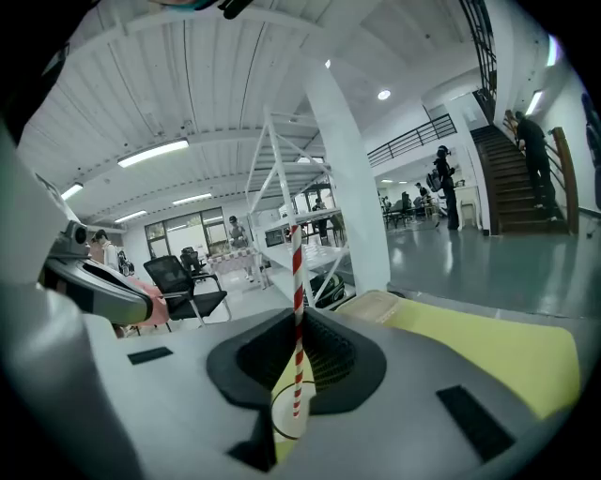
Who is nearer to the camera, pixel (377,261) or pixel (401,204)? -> pixel (377,261)
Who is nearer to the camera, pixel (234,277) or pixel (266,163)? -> pixel (266,163)
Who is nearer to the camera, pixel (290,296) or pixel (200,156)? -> pixel (290,296)
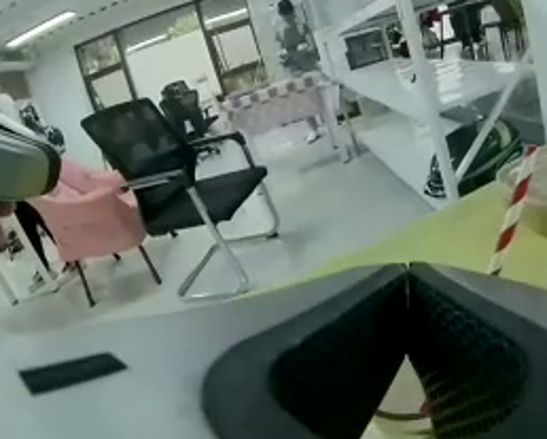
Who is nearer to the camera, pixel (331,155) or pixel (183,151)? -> pixel (183,151)
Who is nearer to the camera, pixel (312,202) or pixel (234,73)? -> pixel (312,202)
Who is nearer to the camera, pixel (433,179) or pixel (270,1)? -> pixel (433,179)
